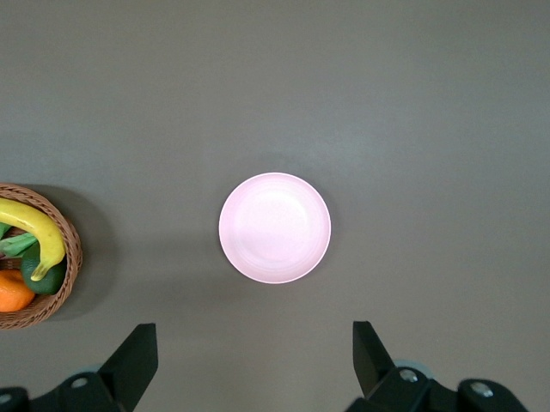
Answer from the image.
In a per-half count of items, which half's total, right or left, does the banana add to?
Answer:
left
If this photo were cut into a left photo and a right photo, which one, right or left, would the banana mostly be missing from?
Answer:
right
